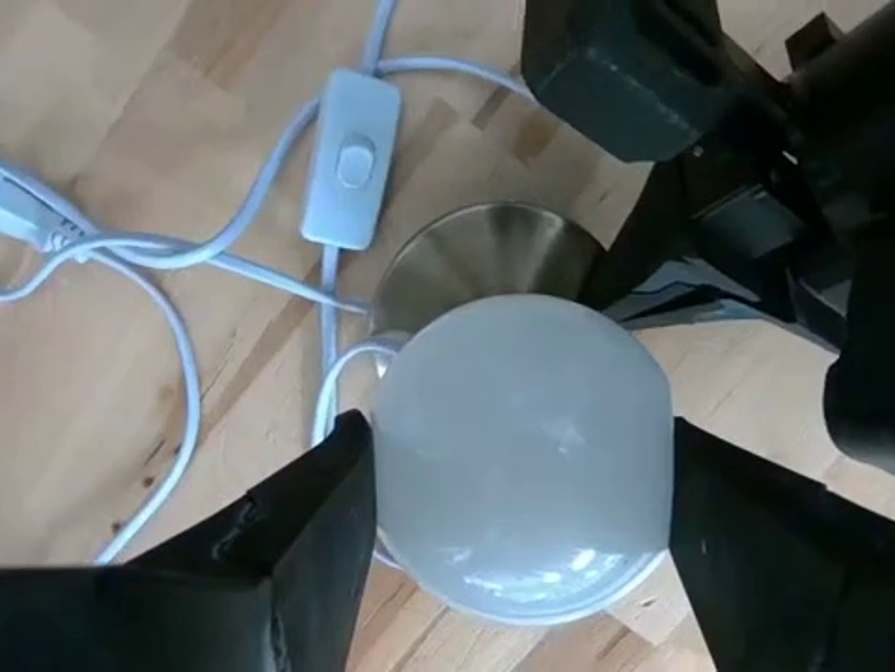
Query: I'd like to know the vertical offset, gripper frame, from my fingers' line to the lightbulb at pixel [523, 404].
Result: 1.2 cm up
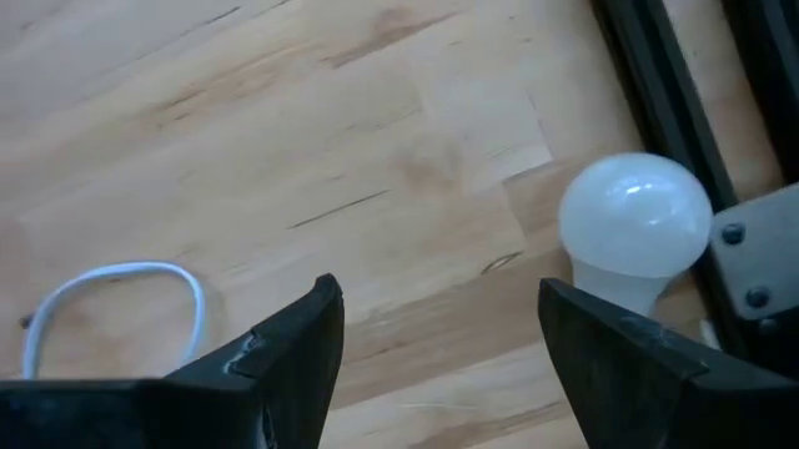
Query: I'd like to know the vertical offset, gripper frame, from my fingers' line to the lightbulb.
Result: 0.2 cm up
